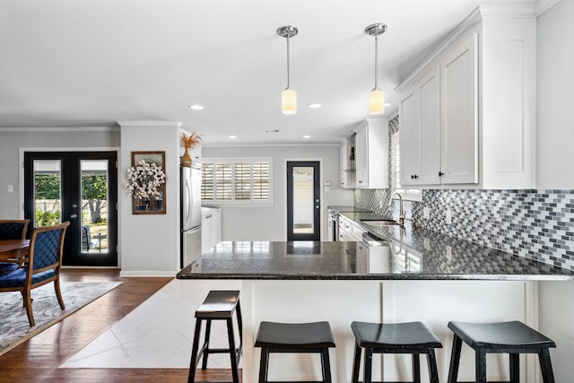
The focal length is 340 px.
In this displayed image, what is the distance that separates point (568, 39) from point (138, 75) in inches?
116

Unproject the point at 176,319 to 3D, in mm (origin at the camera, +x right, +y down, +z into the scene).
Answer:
(-1088, 1260, 3303)

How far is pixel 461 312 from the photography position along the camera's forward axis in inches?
73.0

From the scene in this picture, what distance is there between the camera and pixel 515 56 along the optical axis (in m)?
1.82

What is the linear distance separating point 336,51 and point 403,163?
3.80 ft

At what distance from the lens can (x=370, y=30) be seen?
210 cm

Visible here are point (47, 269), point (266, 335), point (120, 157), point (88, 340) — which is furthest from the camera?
point (120, 157)

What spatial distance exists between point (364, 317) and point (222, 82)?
2361 mm

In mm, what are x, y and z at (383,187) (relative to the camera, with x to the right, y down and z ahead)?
(1308, -61, 4559)

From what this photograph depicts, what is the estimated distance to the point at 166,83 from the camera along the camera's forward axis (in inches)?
123

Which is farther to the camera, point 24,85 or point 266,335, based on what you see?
point 24,85

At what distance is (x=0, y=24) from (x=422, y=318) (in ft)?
9.89

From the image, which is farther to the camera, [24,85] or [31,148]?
[31,148]

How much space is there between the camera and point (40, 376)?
7.75 feet

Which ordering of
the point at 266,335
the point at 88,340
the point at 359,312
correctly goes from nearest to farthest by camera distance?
the point at 266,335, the point at 359,312, the point at 88,340

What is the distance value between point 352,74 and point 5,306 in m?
4.33

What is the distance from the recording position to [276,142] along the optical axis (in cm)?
698

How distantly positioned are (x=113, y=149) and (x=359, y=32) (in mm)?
4488

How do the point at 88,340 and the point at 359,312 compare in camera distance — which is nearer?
the point at 359,312

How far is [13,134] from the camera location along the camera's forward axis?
536 cm

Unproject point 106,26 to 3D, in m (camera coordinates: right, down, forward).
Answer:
(-1.10, -1.01, 2.05)

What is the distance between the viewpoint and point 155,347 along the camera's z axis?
2.74 metres

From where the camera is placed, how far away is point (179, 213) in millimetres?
4922
